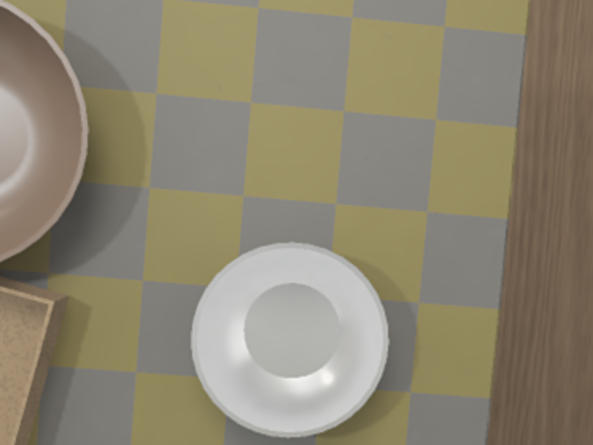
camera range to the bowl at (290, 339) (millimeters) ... 424
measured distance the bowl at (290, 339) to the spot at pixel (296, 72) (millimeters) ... 161
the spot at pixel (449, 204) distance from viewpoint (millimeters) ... 423
